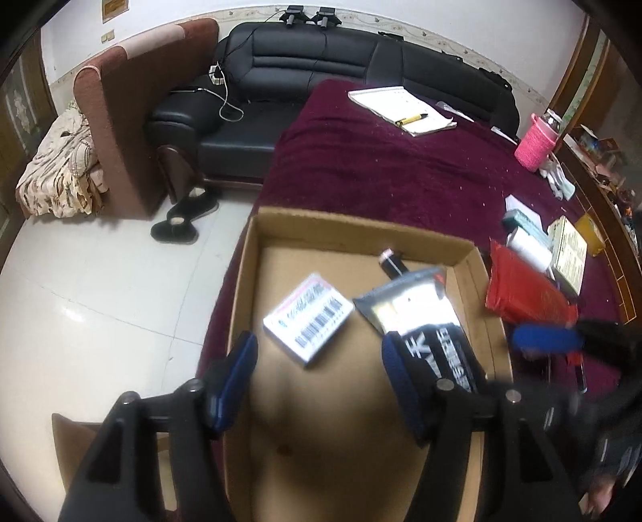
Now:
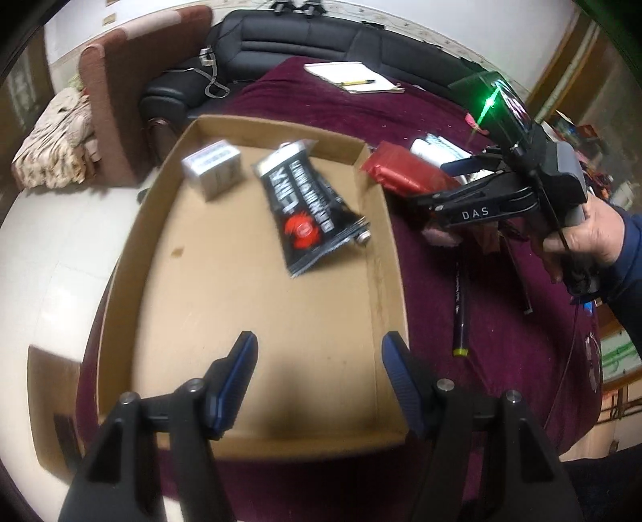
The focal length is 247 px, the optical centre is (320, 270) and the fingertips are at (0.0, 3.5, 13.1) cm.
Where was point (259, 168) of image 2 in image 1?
[375, 314]
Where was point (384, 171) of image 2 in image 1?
[509, 304]
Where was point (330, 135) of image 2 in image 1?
[441, 240]
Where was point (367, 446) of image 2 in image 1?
out of view
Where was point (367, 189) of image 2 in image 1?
[481, 315]
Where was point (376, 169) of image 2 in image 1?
[502, 302]
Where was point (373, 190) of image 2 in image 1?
[491, 321]
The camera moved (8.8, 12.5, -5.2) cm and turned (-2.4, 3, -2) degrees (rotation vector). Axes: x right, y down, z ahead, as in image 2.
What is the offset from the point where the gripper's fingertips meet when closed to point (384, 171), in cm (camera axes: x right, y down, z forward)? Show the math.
Same point in image 1: (509, 304)
Lens distortion: too large to triangulate
Depth: about 22.4 cm
Right of the camera: about 6.3 cm
Down from the camera: about -9.7 cm
From the fingertips = (right, down, depth) - fingertips = (6.3, -9.7, 22.4) - (0.0, 3.5, 13.1) = (6.3, -13.2, 9.3) cm
Between the fingers? no
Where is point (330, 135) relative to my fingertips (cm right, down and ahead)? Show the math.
Same point in image 1: (441, 240)
Lens distortion: too large to triangulate
Depth: about 25.8 cm
Right of the camera: about 1.2 cm
Down from the camera: about -15.7 cm
From the fingertips = (right, down, depth) - fingertips = (1.2, -15.7, 25.8) - (0.0, 3.5, 13.1) = (1.2, -19.2, 12.7) cm
Between the fingers? no
